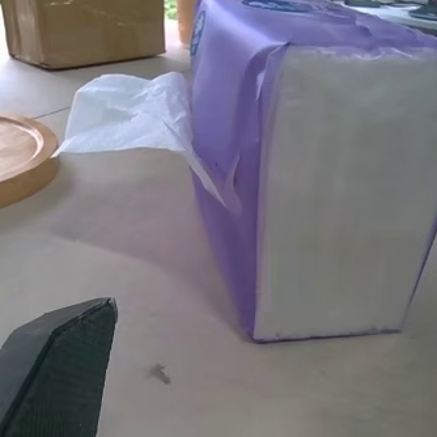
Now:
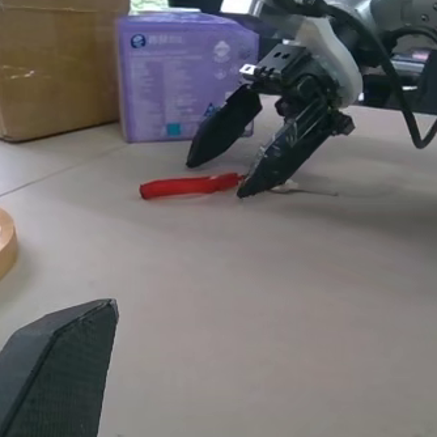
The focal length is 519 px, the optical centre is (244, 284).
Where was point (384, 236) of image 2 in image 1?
hidden
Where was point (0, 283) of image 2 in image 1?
[44, 189]
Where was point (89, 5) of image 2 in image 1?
out of view
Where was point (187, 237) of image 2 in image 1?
hidden
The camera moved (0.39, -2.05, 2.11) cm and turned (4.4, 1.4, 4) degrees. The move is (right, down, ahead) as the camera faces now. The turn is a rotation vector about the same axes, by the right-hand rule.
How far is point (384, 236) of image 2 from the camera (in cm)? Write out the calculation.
In image 1: hidden, so can't triangulate
Depth by eye ~ 29.7 cm
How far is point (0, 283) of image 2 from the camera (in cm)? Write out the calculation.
In image 1: (44, 189)
Lens distortion: small
With the camera's turn undone = (44, 189) rotated by (-4.4, -1.4, -4) degrees = (27, 243)
Disparity in y = 243 - 283 = -40 px
Pixels from centre = 243 - 284 = -41 px
Depth = (focal length * move down - pixels from centre * move ahead) / disparity = (519 * (-2.05) - (-41) * 2.11) / (-40) = (-1063.95 - (-86.51)) / (-40) = -977.44 / (-40) = 24.4 cm
